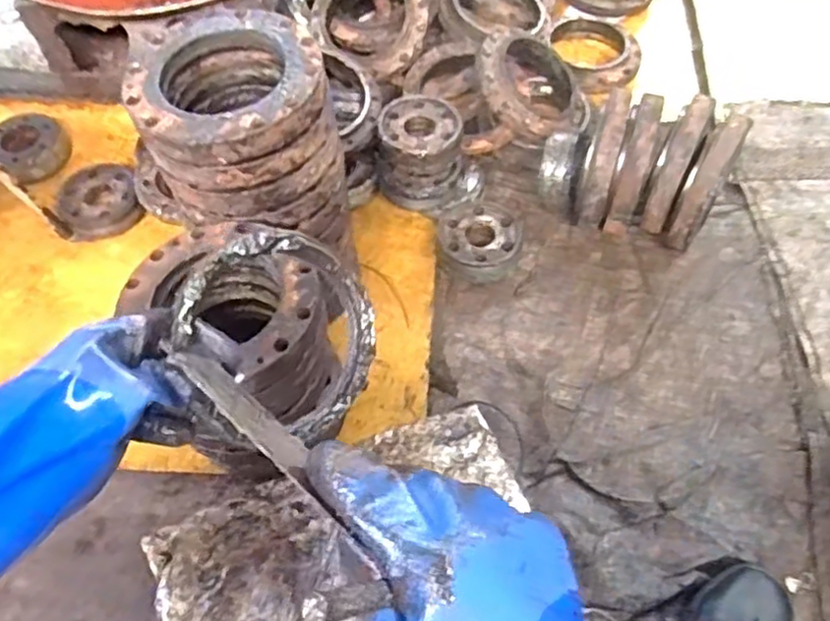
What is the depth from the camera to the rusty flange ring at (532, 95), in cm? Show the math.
Edges: (489, 35), (543, 143)
Real size parallel to the image plane ≈ 19.2 cm
Size in the image = √((543 - 489)² + (143 - 35)²) = 121 px
Focal length ≈ 690 px
Distance from the camera = focal length · real size / size in the image = 690 · 19.2 / 121 = 109.5 cm
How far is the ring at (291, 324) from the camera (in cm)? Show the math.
Edges: (251, 222), (251, 449)
Real size parallel to the image plane ≈ 16.6 cm
Size in the image = 449 - 222 = 227 px
Distance from the camera = focal length · real size / size in the image = 690 · 16.6 / 227 = 50.5 cm
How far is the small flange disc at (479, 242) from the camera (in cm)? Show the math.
Edges: (436, 242), (521, 242)
Real size parallel to the image plane ≈ 12.6 cm
Size in the image = 521 - 436 = 85 px
Distance from the camera = focal length · real size / size in the image = 690 · 12.6 / 85 = 102.3 cm
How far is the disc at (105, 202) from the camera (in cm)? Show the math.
Edges: (54, 209), (144, 209)
Real size parallel to the image plane ≈ 14.0 cm
Size in the image = 144 - 54 = 90 px
Distance from the camera = focal length · real size / size in the image = 690 · 14.0 / 90 = 107.3 cm
